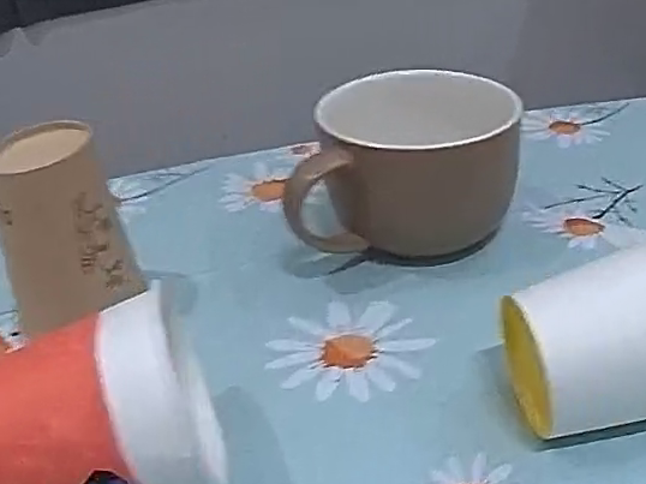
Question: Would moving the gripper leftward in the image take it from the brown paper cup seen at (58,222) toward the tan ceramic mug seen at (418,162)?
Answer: no

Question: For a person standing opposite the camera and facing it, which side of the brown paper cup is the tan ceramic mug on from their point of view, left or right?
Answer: left

